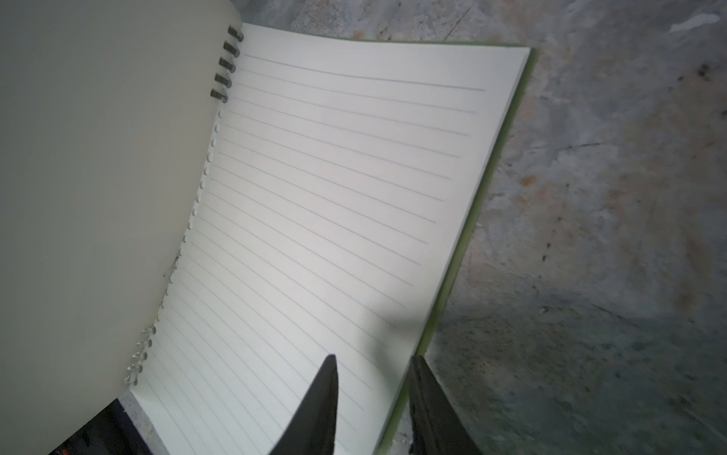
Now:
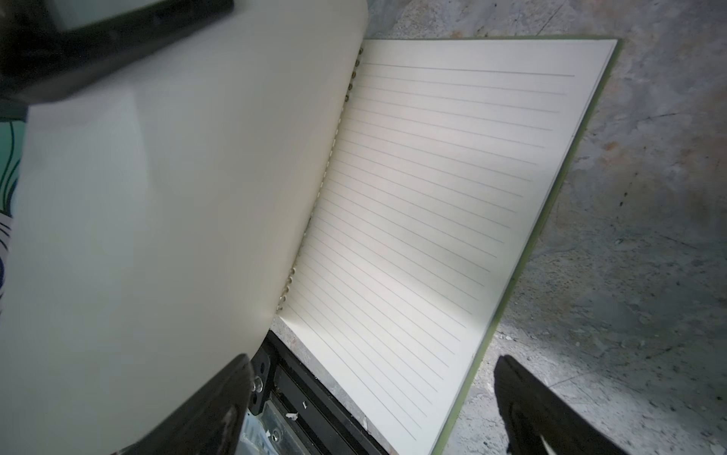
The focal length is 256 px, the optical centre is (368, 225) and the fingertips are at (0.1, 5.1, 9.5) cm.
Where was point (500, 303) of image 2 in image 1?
[400, 393]
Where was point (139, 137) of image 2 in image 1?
out of view
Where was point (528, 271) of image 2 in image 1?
[436, 346]
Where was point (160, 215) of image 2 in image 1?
out of view
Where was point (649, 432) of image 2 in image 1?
out of view
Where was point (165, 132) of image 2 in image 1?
out of view
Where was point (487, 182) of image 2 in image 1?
[387, 221]
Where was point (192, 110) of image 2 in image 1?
out of view
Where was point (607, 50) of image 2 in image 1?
[520, 62]
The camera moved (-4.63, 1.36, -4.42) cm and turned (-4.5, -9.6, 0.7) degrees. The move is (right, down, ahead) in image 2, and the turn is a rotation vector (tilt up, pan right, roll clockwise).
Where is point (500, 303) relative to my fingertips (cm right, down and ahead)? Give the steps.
Same point in image 1: (400, 393)
Lens distortion: small
Corrected for the turn = (400, 393) rotated by (4.5, 9.6, -0.7) degrees = (444, 370)
Disparity in y = 370 - 303 = 67 px
Pixels from centre = 370 - 225 = 145 px
Depth = (focal length × move down - pixels from centre × move ahead) / disparity = (256 × 1.36 - 145 × (-4.42)) / 67 = (348.16 - (-640.9)) / 67 = 989.06 / 67 = 14.8 cm
Right of the camera ≈ 7.6 cm
Down from the camera ≈ 4.2 cm
Offset = (right, down, depth) - fingertips = (7.6, 4.2, 14.8) - (0.1, 5.1, 9.5) = (7.5, -0.9, 5.3) cm
Would closing now pinch that exact spot? no
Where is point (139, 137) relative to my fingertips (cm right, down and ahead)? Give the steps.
Same point in image 1: out of view, so can't triangulate
Estimated depth ≈ 9.8 cm
Right of the camera ≈ -8.9 cm
Down from the camera ≈ -3.2 cm
Offset = (right, down, depth) - fingertips = (-8.9, -3.2, 9.8) - (0.1, 5.1, 9.5) = (-9.0, -8.3, 0.3) cm
Would closing now pinch that exact spot? no
